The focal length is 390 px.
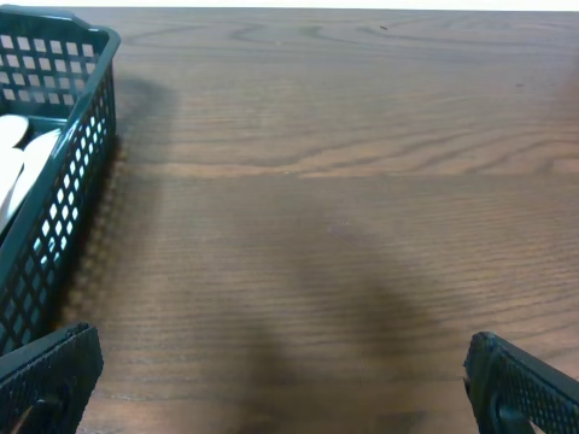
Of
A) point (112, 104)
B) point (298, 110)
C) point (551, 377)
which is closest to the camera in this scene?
point (551, 377)

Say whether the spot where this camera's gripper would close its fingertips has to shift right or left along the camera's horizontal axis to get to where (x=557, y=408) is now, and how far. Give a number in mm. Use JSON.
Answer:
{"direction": "right", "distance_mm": 48}

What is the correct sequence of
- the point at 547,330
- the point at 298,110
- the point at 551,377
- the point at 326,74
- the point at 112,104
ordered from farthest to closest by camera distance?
the point at 326,74, the point at 298,110, the point at 112,104, the point at 547,330, the point at 551,377

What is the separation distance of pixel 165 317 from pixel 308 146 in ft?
0.63

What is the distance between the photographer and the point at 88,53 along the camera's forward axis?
12.11 inches

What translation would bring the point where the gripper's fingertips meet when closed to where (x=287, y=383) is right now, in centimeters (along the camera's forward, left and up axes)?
(12.1, -0.1, -5.8)

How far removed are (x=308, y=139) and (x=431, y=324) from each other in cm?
19.2

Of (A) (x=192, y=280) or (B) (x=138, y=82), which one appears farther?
(B) (x=138, y=82)

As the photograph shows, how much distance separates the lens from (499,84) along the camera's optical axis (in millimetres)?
437

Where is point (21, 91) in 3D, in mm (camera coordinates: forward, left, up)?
(325, 229, 108)

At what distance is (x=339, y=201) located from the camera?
0.31m

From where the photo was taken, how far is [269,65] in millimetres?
442

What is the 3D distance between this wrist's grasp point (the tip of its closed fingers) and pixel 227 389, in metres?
0.14

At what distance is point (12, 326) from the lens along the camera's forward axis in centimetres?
18.1

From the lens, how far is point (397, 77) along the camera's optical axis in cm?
43.7

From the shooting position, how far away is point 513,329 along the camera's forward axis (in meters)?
0.24

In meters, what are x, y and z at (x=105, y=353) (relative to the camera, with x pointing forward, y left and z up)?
(0.220, 0.105, -0.078)

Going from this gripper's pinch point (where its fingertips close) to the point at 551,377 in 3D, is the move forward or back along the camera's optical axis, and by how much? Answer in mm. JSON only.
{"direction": "back", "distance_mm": 23}

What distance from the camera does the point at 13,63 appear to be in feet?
1.01

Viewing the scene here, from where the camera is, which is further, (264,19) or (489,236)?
(264,19)

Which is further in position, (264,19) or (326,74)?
(264,19)

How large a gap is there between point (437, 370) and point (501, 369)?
158mm

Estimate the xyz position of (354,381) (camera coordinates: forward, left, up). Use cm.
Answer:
(21.8, -3.6, -9.2)

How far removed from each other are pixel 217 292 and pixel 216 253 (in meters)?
0.03

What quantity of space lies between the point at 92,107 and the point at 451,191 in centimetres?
28.1

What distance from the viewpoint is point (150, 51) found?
1.475 feet

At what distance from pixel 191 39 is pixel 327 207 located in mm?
311
